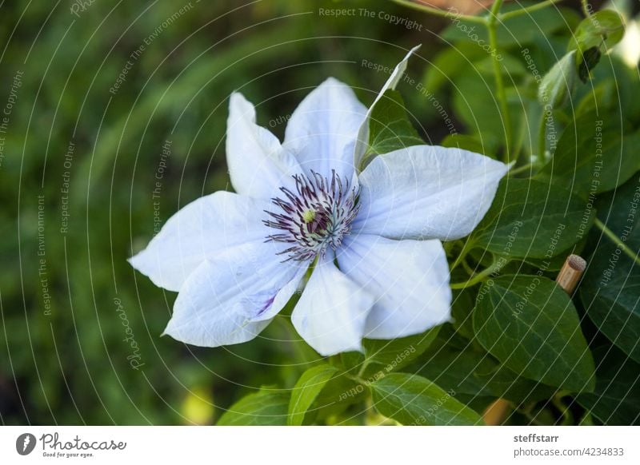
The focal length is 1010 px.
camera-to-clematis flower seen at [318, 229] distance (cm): 40
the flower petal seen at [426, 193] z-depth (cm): 37
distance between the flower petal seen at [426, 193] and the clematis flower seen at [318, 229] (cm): 5
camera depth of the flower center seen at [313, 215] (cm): 39
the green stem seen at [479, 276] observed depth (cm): 39
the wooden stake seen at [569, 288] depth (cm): 39
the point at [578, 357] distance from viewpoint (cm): 39
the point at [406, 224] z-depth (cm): 38
